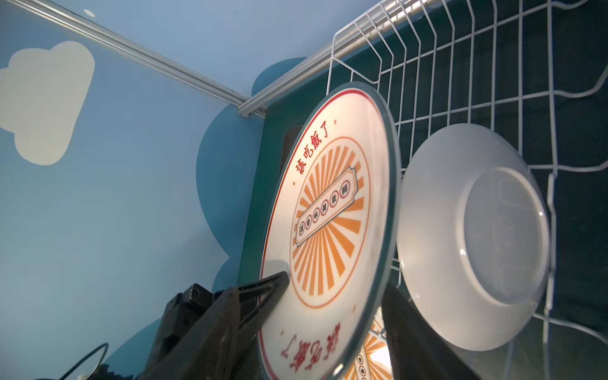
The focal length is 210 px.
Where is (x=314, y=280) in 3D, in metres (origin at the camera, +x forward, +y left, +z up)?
(0.152, -0.008, -0.058)

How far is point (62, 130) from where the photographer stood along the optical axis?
0.544 m

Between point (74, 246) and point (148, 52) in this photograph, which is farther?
point (148, 52)

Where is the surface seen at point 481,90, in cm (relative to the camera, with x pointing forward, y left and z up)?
(29.1, -24.9, 13.1)

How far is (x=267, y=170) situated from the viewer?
75.2 centimetres

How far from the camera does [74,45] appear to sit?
0.548 meters

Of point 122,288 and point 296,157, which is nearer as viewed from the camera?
point 296,157

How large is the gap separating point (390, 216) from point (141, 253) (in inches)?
31.37

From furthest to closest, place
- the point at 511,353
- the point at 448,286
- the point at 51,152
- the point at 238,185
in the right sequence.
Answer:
the point at 238,185, the point at 51,152, the point at 511,353, the point at 448,286

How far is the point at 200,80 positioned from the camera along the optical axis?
2.339ft

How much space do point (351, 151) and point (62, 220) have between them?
2.542 ft

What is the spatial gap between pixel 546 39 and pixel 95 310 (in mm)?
1050

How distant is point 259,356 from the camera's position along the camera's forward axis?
16.7 centimetres

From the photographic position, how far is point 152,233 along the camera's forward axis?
0.675 m

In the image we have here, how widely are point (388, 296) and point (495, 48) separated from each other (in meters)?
0.375

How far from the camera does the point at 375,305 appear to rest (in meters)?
0.088

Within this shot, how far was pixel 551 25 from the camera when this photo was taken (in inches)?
9.72
